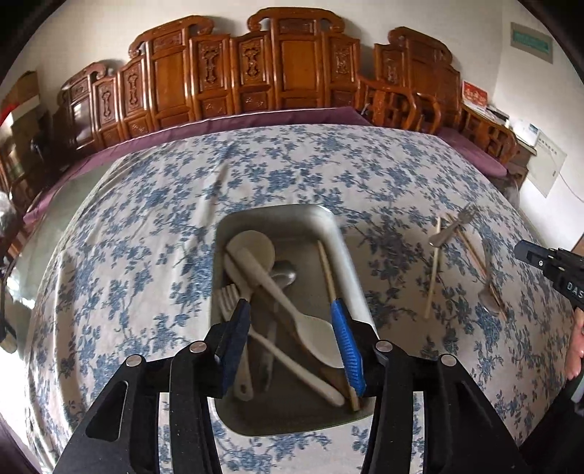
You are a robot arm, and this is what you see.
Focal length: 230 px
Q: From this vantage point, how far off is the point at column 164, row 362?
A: 70 mm.
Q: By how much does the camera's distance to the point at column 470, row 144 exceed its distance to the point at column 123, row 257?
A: 620 mm.
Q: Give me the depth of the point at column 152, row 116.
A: 931 mm.
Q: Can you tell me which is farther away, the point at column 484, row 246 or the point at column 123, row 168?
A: The point at column 123, row 168.
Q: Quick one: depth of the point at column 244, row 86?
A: 937 mm.
